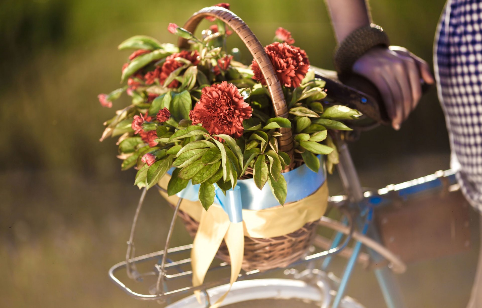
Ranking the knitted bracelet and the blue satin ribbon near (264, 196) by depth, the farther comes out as the knitted bracelet.
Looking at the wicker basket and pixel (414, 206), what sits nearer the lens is the wicker basket.
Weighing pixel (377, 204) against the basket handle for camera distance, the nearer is the basket handle.
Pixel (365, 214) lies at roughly 97 cm from the camera.
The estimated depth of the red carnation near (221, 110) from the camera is 68 cm.
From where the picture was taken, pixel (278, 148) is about 72 cm away.
